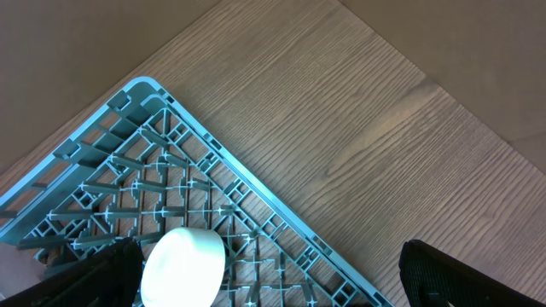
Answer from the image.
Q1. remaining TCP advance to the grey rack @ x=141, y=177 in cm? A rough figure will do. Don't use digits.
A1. thirty-two centimetres

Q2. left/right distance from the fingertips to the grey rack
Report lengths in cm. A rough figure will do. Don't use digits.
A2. left twenty-two centimetres

